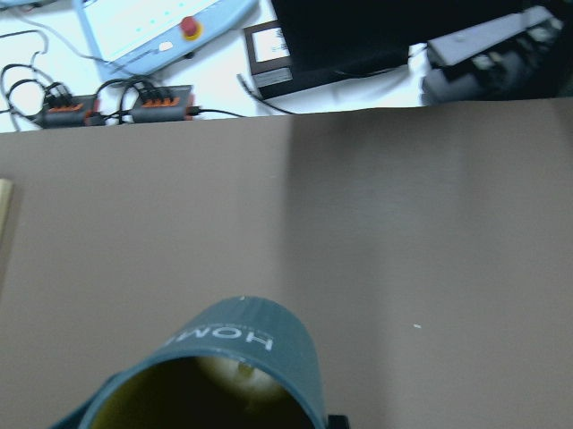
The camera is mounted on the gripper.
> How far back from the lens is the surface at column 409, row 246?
43.2 cm or so.
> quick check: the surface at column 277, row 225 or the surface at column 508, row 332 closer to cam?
Looks like the surface at column 508, row 332.
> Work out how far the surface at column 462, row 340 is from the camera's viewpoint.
Estimated at 40.3 cm.
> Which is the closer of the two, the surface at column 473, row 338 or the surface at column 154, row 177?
That's the surface at column 473, row 338.
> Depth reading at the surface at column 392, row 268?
The surface at column 392, row 268 sits about 43.0 cm away.
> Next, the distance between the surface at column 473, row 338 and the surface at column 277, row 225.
Roughly 22.9 cm in a straight line.
